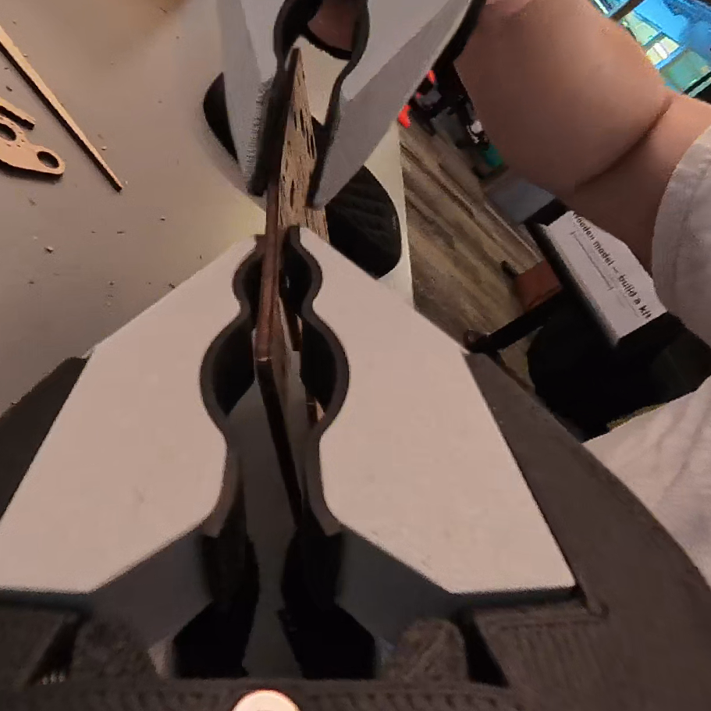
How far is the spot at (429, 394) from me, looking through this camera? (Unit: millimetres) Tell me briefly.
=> The depth of the spot at (429, 394) is 91mm.
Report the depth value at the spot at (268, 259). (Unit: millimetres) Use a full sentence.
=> Along the camera's viewing axis, the spot at (268, 259) is 123mm out.
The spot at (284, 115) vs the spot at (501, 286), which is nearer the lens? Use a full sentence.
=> Of the spot at (284, 115) and the spot at (501, 286), the lower depth value goes to the spot at (284, 115).
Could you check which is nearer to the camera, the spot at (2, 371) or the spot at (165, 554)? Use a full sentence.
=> The nearer to the camera, of the spot at (2, 371) and the spot at (165, 554), is the spot at (165, 554).
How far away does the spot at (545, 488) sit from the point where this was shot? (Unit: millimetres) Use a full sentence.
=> Looking through the camera, the spot at (545, 488) is about 80mm away.
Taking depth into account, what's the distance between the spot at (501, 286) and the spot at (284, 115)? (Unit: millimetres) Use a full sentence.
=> The distance separating the spot at (501, 286) and the spot at (284, 115) is roughly 3447mm.
